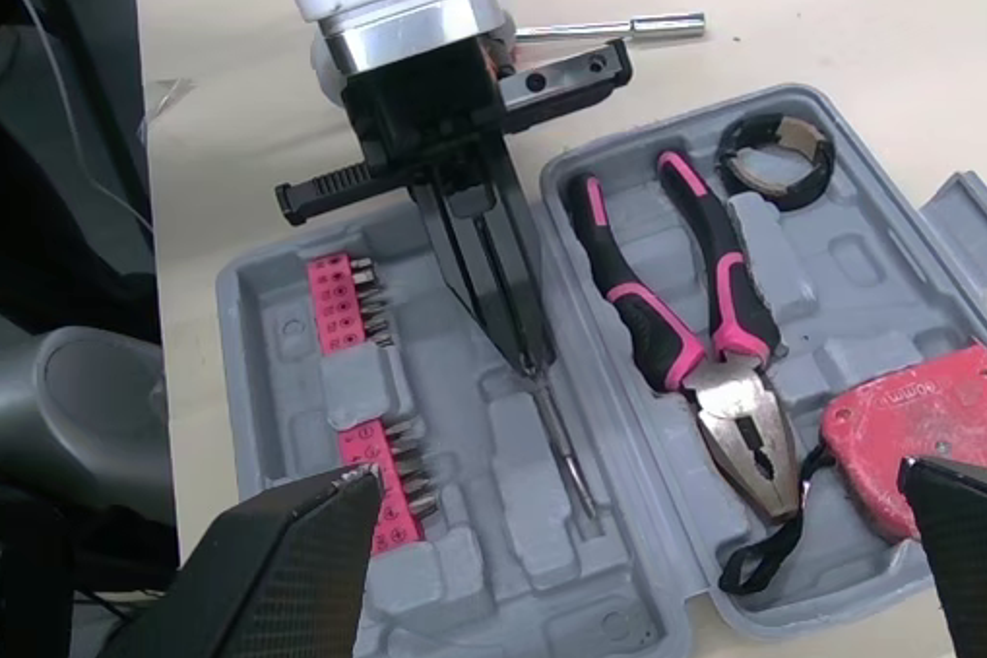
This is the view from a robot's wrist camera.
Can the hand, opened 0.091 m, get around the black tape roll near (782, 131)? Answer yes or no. Yes.
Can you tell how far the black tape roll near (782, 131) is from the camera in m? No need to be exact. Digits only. 0.30
